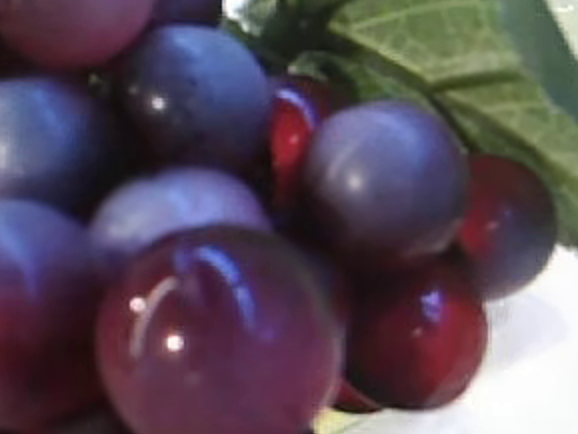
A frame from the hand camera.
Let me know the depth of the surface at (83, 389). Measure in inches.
Close to 3.6 inches.
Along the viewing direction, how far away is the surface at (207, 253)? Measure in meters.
It's about 0.082 meters away.
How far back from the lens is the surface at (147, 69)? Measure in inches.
It's 4.3 inches away.
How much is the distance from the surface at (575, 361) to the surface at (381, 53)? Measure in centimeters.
That's roughly 44.7 centimeters.
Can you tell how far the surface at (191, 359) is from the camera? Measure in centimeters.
About 7.8 centimeters.
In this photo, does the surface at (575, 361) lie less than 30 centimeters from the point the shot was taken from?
Nope
